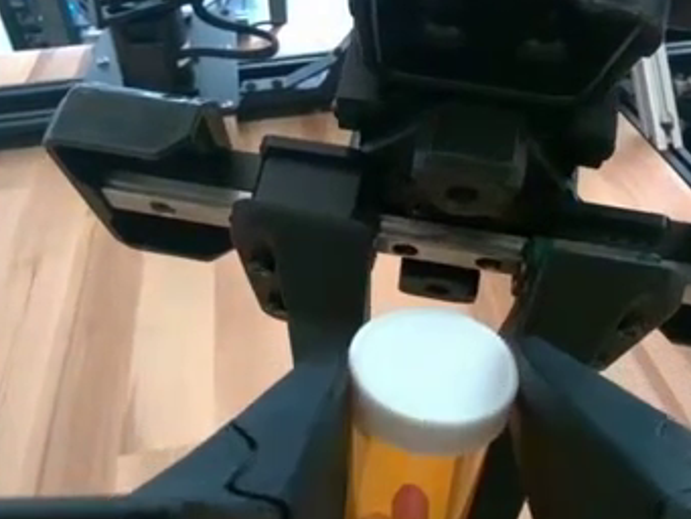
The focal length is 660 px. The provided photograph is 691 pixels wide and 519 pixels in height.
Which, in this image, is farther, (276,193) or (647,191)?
(647,191)

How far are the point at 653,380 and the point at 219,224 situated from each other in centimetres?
25.1

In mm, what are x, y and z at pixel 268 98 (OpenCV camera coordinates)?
(-61, -127, 520)

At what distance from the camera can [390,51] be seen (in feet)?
0.393

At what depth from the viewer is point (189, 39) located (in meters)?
0.524

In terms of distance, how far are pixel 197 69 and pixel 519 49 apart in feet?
1.523

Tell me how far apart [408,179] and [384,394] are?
57 mm

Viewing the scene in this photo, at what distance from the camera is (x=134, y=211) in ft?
0.542

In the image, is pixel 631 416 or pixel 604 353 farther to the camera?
pixel 604 353

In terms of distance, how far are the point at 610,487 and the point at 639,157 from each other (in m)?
0.452

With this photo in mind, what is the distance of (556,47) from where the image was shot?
0.365 feet

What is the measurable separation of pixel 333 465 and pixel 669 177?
439 millimetres

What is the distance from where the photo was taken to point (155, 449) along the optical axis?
1.008 ft

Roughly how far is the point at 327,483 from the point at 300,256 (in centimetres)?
6.3

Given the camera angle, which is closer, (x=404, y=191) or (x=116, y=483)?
(x=404, y=191)

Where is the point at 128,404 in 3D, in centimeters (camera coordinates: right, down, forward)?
(-10.7, 7.1, 32.7)

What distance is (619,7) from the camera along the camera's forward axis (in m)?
0.099

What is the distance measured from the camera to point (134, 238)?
175 millimetres

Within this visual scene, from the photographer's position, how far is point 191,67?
525 millimetres

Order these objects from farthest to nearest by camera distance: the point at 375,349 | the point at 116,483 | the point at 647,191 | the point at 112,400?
1. the point at 647,191
2. the point at 112,400
3. the point at 116,483
4. the point at 375,349

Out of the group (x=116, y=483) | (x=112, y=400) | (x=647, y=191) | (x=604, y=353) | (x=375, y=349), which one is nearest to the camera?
(x=375, y=349)

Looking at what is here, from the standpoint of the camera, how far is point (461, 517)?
10.4 cm

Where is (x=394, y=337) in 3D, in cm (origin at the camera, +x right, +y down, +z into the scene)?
(0.7, 1.2, 10.0)
